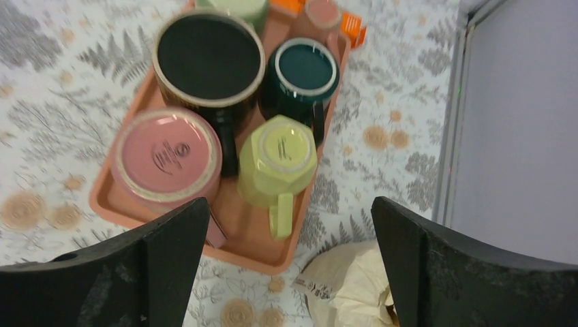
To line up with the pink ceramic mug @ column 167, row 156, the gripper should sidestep left.
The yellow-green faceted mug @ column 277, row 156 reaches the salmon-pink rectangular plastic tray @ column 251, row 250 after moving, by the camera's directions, 3cm to the left, 11cm down and 8cm forward.
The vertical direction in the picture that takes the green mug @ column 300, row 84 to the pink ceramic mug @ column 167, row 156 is down.
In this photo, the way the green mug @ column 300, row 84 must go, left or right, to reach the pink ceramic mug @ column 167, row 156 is left.
